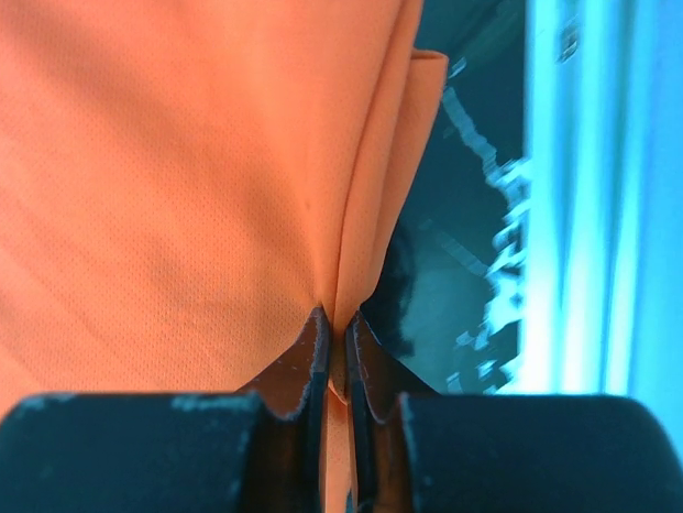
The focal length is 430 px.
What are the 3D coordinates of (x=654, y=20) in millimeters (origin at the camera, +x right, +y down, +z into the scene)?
(107, -81, 147)

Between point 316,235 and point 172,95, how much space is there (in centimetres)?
6.3

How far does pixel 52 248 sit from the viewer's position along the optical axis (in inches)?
5.37

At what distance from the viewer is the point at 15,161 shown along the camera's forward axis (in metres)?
0.133

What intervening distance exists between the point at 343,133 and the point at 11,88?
102 millimetres

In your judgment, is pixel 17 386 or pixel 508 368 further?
pixel 508 368

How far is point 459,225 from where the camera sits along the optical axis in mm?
158

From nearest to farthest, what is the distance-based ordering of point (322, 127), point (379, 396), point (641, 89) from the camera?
point (379, 396), point (322, 127), point (641, 89)

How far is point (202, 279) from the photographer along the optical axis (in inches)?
5.43

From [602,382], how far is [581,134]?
96 mm

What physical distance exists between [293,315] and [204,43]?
0.090 meters

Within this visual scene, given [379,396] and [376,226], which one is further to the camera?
[376,226]

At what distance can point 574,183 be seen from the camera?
15.6 cm

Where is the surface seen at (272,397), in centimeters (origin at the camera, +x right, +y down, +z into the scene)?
(-1.2, 2.5, 7.5)

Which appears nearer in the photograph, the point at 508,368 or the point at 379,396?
the point at 379,396

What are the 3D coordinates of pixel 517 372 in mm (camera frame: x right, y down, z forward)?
(69, 46, 168)

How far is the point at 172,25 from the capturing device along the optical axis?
13.2 centimetres

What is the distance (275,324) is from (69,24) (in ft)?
0.364

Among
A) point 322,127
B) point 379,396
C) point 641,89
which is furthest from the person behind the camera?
point 641,89

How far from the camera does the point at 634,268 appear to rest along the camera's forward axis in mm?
161

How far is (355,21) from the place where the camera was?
0.402 ft

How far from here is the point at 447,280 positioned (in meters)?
0.161

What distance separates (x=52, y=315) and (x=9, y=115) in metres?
0.063
